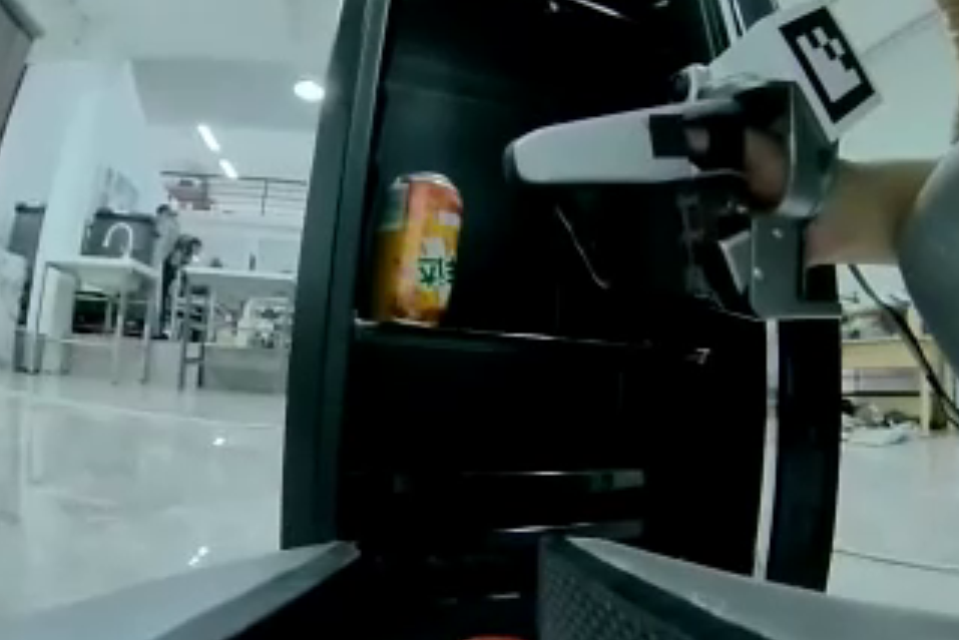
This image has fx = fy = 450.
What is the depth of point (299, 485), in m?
0.257
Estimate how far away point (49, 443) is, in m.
0.825
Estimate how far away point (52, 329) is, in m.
2.491
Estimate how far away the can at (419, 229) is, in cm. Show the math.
True size ≈ 11.1 cm
Edge pixels: (409, 321), (426, 172)
Size in pixels = √((426 - 409)² + (321 - 172)²) = 150 px
Depth = focal length · true size / size in pixels = 450 · 11.1 / 150 = 33.3 cm
